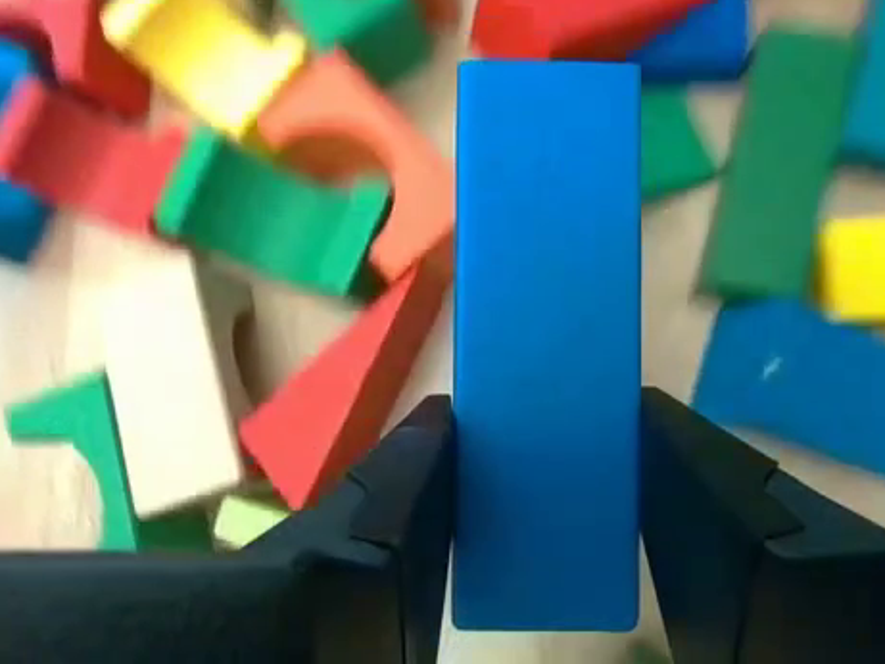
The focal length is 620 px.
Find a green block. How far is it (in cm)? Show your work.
Location: (789, 119)
Edges: (729, 154), (830, 177)
Size in the image = √((830 - 729)² + (177 - 154)²) = 104 px
Physical size ≈ 2.5 cm
Distance = focal length × physical size / size in the image = 620 × 2.5 / 104 = 14.9 cm
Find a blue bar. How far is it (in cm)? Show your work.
Location: (546, 114)
Edges: (455, 346), (640, 346)
Size in the image = 640 - 455 = 185 px
Physical size ≈ 2.8 cm
Distance = focal length × physical size / size in the image = 620 × 2.8 / 185 = 9.4 cm
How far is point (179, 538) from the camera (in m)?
0.154
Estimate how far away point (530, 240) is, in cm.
9.7
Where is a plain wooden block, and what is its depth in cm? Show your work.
Location: (175, 308)
Edges: (177, 252), (177, 507)
Size in the image = 507 - 252 = 255 px
Physical size ≈ 6.3 cm
Distance = focal length × physical size / size in the image = 620 × 6.3 / 255 = 15.3 cm
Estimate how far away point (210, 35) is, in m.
0.186
